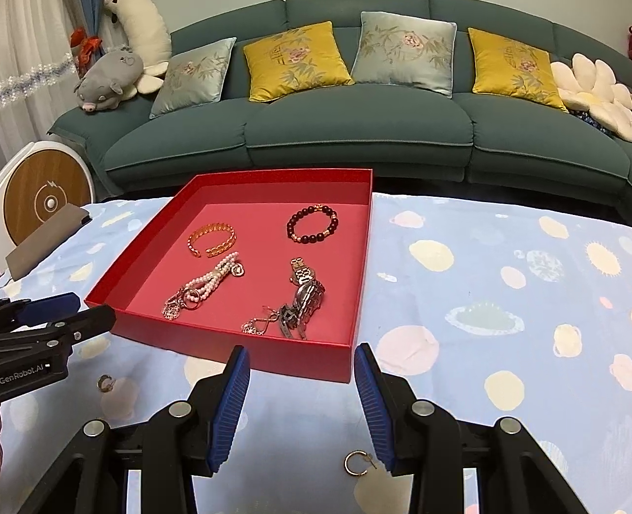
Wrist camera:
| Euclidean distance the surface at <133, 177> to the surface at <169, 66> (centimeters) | 70 |
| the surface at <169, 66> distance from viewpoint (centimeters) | 123 |
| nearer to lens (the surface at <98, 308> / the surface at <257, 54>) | surface at <98, 308> |
